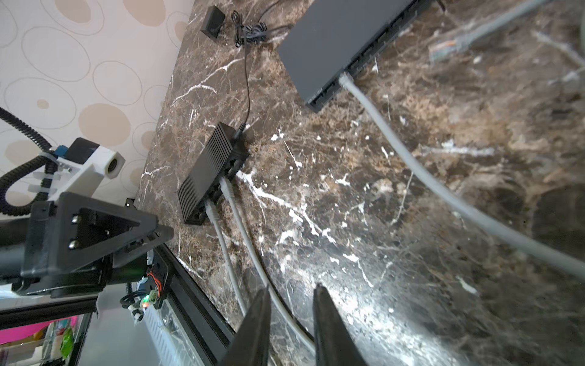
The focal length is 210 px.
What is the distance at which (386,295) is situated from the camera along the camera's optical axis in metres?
0.149

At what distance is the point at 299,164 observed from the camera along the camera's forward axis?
225mm

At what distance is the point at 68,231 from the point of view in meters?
0.182

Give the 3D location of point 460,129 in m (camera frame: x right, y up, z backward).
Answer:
(0.116, 0.034, -0.141)

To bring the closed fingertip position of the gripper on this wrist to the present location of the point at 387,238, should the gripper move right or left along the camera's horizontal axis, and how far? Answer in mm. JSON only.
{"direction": "right", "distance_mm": 73}

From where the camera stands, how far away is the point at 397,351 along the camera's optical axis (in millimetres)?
138

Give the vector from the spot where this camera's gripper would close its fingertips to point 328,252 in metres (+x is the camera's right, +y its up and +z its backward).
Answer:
(0.033, -0.009, -0.089)

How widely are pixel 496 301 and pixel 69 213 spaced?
327 mm

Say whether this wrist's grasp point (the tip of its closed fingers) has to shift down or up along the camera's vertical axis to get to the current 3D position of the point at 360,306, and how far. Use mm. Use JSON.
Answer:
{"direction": "down", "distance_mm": 40}

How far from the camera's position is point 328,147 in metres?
0.205

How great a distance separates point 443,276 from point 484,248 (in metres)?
0.028

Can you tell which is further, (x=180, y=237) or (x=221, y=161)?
(x=180, y=237)

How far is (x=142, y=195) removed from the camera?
0.537 m

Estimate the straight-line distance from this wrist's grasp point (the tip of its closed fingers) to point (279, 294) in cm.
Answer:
12.7

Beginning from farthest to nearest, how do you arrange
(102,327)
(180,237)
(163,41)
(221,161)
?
(163,41) → (102,327) → (180,237) → (221,161)

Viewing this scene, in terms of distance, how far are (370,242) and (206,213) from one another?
249 mm

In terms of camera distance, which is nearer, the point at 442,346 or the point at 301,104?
the point at 442,346

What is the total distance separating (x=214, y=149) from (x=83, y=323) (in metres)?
0.777

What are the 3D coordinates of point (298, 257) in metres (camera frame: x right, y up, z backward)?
(0.006, -0.070, -0.202)

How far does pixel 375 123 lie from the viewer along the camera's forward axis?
17.9 cm

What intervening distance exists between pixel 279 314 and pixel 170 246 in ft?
0.916

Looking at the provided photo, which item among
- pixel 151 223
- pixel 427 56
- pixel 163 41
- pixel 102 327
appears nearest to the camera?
pixel 427 56

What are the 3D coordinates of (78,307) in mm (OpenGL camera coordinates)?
(-572, -314, -545)

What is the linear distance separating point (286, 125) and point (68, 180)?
25.8 cm

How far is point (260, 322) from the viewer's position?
72 mm

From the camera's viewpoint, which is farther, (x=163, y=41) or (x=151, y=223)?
(x=163, y=41)

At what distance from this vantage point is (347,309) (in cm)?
16.4
